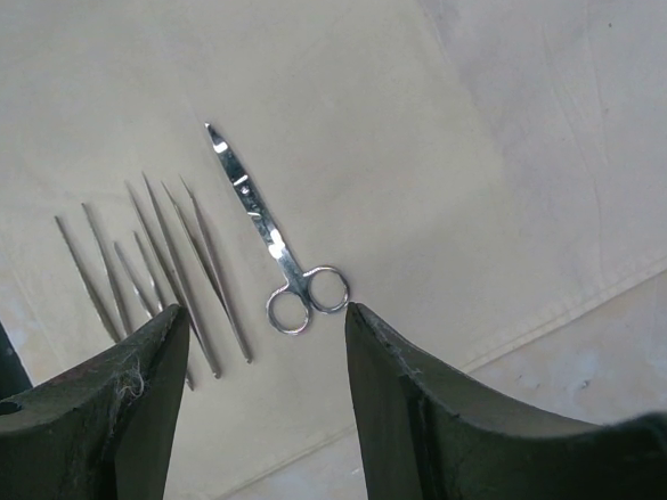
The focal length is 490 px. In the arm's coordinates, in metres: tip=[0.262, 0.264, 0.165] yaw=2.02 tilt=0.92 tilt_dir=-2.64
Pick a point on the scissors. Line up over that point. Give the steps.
Scissors: at (298, 285)
Spot straight below the gripper: (288, 291)
Gap right in the image ≈ 0.006 m
Gap up in the image ≈ 0.004 m
Image right, in the arm's axes = (cos(yaw), sin(yaw)) = (cos(2.02), sin(2.02)) = (-0.434, 0.901)
Image up, in the arm's axes = (-sin(yaw), cos(yaw)) = (-0.901, -0.434)
Move = gap right × image right + gap up × image up = 0.006 × (-0.434, 0.901) + 0.004 × (-0.901, -0.434) = (-0.006, 0.004) m
New position = tip + move = (0.262, 0.264) + (-0.006, 0.004) = (0.256, 0.268) m
Length of the move = √((-0.006)² + 0.004²) = 0.007 m
Already lined up (within 0.02 m)? 0.007 < 0.02, so yes
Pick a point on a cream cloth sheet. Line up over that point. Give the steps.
Cream cloth sheet: at (489, 122)
Spot straight below the gripper: (288, 291)
Gap right in the image ≈ 0.117 m
Gap up in the image ≈ 0.100 m
Image right, in the arm's axes = (cos(yaw), sin(yaw)) = (cos(2.02), sin(2.02)) = (-0.434, 0.901)
Image up, in the arm's axes = (-sin(yaw), cos(yaw)) = (-0.901, -0.434)
Move = gap right × image right + gap up × image up = 0.117 × (-0.434, 0.901) + 0.100 × (-0.901, -0.434) = (-0.141, 0.062) m
New position = tip + move = (0.262, 0.264) + (-0.141, 0.062) = (0.121, 0.326) m
Length of the move = √((-0.141)² + 0.062²) = 0.154 m
Already lined up (within 0.02 m)? 0.154 ≥ 0.02, so no
